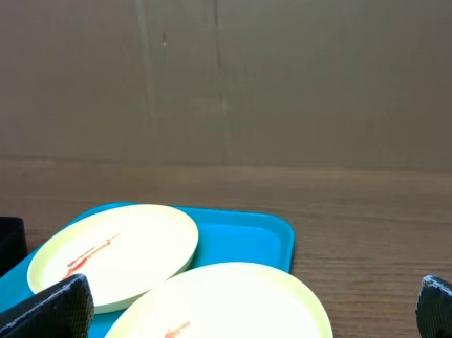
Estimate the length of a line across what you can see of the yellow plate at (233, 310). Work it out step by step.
Actual span ≈ 17.3 cm
Edges: (126, 310), (324, 310)
Span in the image = 324 − 126 = 198 px
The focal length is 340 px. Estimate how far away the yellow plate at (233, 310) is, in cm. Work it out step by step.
Depth = focal length × actual span / span in the image = 340 × 17.3 / 198 = 29.7 cm
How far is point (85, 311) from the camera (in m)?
0.092
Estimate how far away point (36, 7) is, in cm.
60.8
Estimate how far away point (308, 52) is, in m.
0.547
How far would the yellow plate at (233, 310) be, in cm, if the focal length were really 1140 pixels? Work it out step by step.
Depth = focal length × actual span / span in the image = 1140 × 17.3 / 198 = 99.6 cm
